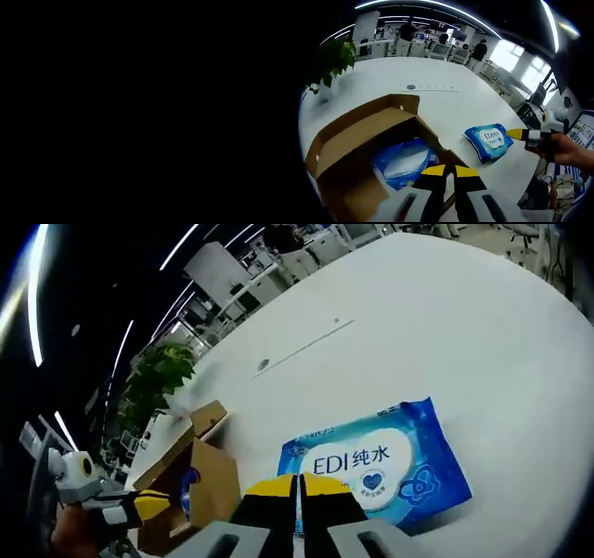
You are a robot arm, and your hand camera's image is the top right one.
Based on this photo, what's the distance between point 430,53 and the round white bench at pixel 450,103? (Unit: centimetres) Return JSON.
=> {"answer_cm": 218.4}
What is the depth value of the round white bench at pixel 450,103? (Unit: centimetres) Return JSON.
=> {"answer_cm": 40.1}
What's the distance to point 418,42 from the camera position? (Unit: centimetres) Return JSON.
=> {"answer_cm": 193.1}
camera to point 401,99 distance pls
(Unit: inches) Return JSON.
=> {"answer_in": 8.7}
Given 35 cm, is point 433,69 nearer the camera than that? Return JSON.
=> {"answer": false}
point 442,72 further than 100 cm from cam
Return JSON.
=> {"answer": false}
